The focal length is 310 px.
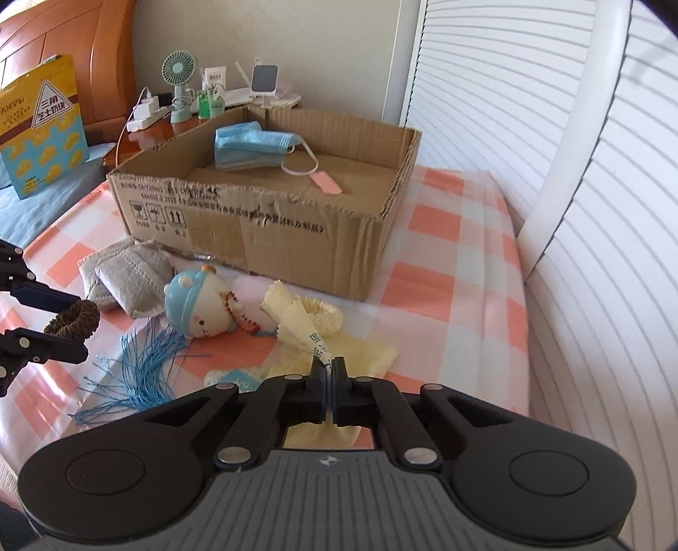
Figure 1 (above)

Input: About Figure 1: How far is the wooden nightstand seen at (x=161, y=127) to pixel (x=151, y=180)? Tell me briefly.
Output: Straight line: 68.3 cm.
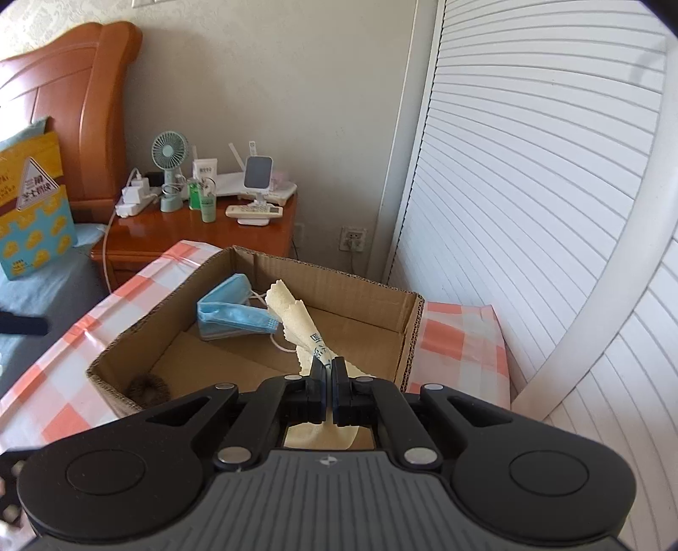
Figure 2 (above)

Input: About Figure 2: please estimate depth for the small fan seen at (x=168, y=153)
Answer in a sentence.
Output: It's roughly 67.8 cm from the lens.
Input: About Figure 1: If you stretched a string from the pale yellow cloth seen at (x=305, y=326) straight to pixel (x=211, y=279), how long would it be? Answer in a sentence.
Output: It's about 7.8 cm.
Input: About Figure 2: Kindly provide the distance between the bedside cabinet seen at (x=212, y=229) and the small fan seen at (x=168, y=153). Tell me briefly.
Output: Best guess: 25.1 cm.
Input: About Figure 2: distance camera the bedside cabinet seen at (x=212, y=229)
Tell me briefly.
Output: Somewhere near 69.0 cm.
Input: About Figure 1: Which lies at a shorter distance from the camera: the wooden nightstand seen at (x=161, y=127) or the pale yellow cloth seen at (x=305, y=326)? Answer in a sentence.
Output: The pale yellow cloth is closer.
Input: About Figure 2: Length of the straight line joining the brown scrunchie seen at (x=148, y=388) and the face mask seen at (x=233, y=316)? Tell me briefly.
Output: Roughly 11.8 cm in a straight line.
